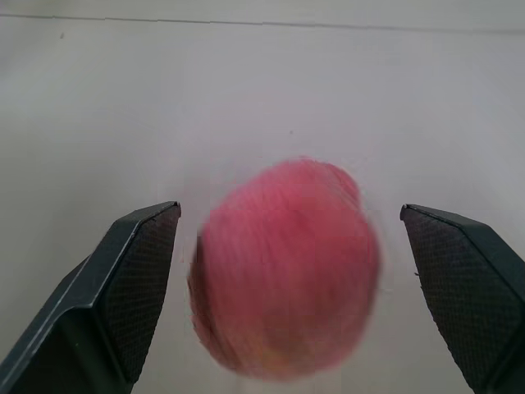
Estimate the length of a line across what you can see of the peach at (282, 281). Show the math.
Real size ≈ 6.2 cm
Opposite edges: (258, 377), (313, 160)
Size in pixels = √((313 - 258)² + (377 - 160)²) = 224 px
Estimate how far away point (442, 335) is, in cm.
7.7
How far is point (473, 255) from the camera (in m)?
0.066
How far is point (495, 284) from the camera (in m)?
0.060
